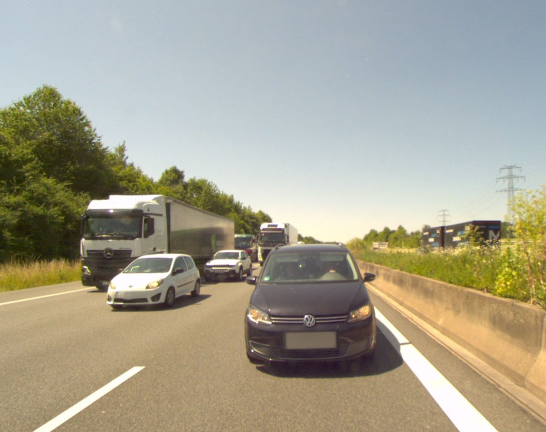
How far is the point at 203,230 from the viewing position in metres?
22.4

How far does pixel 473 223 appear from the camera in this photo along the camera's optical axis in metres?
32.5

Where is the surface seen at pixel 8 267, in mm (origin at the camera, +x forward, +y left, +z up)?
(21589, 14131, -2910)

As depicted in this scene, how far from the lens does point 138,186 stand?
40.2 meters

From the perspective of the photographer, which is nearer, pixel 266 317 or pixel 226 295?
pixel 266 317

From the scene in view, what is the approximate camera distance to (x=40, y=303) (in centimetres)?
1322

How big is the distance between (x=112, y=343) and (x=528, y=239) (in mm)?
6999

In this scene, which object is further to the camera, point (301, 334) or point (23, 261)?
point (23, 261)

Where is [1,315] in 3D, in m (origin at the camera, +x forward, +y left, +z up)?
(10.93, 7.41, -2.80)

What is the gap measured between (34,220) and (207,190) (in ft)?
170

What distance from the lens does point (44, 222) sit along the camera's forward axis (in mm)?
24691

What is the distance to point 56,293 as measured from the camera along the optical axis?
634 inches

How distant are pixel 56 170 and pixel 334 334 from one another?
111 ft

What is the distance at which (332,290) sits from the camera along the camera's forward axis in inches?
210

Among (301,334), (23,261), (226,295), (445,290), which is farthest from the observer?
(23,261)

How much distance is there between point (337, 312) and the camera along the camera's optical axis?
4431mm

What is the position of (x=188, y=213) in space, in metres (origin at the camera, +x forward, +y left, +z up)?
(20.06, 4.23, 0.06)

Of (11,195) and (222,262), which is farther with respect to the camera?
(11,195)

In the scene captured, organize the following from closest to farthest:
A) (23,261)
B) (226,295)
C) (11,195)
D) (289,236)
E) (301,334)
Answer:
1. (301,334)
2. (226,295)
3. (23,261)
4. (11,195)
5. (289,236)

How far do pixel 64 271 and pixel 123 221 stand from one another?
7003 mm

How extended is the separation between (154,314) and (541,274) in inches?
353

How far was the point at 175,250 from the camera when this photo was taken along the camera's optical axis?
1797cm

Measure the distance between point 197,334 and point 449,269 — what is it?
5.79 metres
